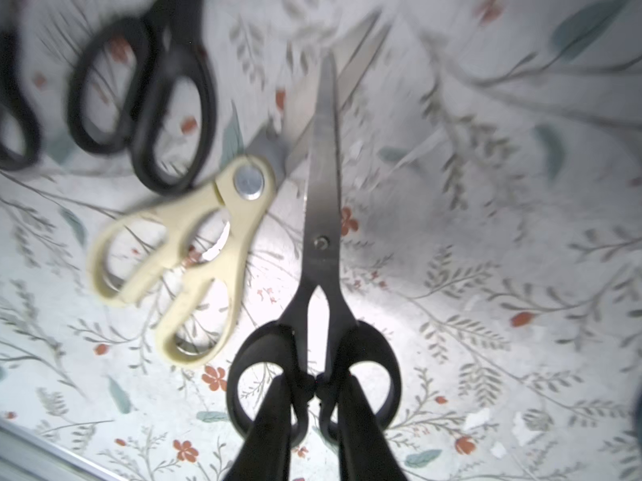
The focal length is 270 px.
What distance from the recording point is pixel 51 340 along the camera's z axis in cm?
18.1

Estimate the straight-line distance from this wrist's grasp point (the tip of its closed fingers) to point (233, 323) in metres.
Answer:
0.079

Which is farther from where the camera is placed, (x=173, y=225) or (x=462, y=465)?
(x=462, y=465)

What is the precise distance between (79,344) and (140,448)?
3.26 inches

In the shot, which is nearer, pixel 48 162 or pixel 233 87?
pixel 233 87

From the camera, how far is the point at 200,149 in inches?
5.24

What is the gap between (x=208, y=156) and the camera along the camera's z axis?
5.48 inches

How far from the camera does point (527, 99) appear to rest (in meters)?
0.117

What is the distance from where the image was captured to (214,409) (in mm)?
179

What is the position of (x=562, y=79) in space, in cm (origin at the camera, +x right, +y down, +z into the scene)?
(10.2, -6.3, 11.4)

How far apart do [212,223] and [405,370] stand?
5.24 inches

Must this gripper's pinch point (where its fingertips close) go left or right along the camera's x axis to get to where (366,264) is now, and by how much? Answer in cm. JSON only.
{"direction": "right", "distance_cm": 2.4}

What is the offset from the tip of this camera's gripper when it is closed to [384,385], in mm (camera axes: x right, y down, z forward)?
(37, 30, 63)

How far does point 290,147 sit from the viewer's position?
134 millimetres

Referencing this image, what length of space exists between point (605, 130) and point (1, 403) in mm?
404

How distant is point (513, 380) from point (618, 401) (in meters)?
0.052

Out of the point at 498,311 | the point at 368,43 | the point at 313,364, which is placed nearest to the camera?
the point at 368,43

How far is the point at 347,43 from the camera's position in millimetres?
120

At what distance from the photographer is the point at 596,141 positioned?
0.386ft

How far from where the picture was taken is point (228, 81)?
0.425 feet

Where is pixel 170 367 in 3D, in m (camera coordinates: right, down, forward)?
(-0.098, 0.077, 0.175)

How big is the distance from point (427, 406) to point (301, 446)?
0.409 feet

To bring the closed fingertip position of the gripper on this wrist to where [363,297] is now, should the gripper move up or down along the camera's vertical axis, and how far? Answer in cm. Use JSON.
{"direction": "up", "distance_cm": 2.0}

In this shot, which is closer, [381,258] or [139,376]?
[381,258]

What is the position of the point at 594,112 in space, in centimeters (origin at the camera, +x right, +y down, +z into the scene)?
(11.6, -5.1, 11.5)

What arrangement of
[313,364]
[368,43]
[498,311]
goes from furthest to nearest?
[313,364] → [498,311] → [368,43]

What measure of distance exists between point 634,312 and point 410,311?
0.104 m
